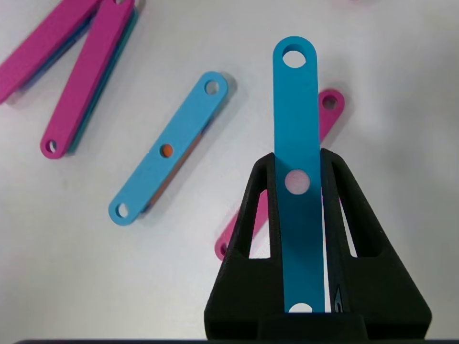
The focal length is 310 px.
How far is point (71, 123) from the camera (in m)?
0.212
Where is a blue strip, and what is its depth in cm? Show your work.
Pixel: (295, 80)
Edges: (293, 36), (302, 302)
Size in the image = √((302 - 293)² + (302 - 36)²) = 266 px
True size ≈ 10.7 cm
Depth = focal length × true size / size in the image = 310 × 10.7 / 266 = 12.5 cm
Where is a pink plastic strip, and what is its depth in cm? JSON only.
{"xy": [112, 16], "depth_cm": 20.4}
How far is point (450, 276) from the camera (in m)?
0.182
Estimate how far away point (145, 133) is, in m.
0.215
